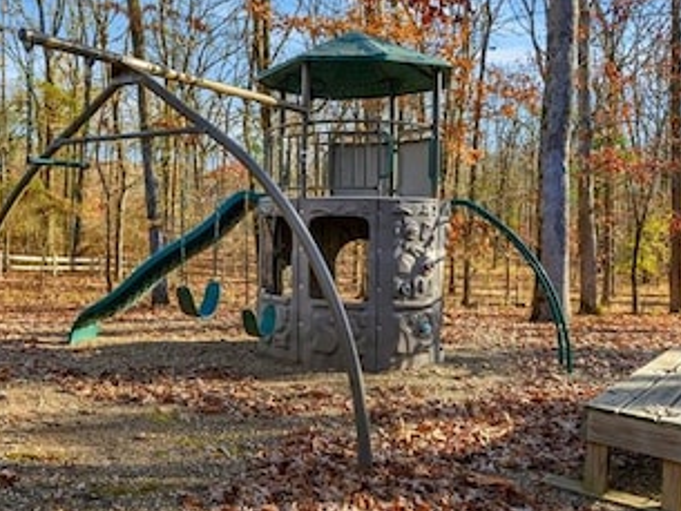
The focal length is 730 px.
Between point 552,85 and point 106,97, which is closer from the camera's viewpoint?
point 106,97

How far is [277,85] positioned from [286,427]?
18.1 ft

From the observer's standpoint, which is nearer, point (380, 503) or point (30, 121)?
point (380, 503)

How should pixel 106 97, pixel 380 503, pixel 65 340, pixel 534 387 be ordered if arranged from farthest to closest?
pixel 65 340, pixel 534 387, pixel 106 97, pixel 380 503

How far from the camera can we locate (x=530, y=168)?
87.2 ft

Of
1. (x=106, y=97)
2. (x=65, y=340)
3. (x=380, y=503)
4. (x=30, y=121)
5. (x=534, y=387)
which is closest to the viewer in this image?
(x=380, y=503)

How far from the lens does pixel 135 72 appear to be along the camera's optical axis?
5236 mm

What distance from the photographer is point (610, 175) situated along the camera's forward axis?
59.1 ft

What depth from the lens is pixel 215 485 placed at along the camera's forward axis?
4.15m

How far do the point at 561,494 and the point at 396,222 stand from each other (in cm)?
409

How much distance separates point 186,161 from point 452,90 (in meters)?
10.9

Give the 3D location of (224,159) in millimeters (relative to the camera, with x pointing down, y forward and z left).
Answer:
(-2869, 21412, 3500)

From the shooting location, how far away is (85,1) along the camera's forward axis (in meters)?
22.5

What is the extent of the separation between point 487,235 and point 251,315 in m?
13.8

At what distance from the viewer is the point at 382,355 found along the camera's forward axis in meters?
8.12

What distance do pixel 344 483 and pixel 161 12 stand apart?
54.0 feet

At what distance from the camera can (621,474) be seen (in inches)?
199

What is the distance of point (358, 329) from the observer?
319 inches

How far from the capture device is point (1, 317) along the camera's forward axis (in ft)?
38.6

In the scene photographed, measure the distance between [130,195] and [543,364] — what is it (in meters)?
22.8

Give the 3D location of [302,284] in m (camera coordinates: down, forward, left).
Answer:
(0.32, 8.27, 0.46)

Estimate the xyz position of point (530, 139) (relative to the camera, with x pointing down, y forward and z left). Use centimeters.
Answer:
(-391, 2533, -617)

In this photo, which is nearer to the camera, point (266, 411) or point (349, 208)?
point (266, 411)
